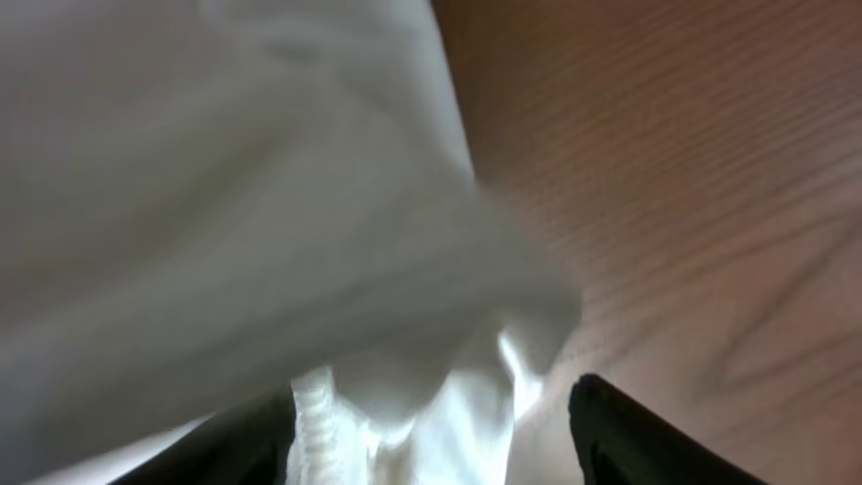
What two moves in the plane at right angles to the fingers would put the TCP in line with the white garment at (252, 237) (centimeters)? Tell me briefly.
5.7 centimetres left and 1.3 centimetres up, then it's aligned.
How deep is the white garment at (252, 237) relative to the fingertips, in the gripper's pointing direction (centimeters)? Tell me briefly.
About 5.5 centimetres along the axis.
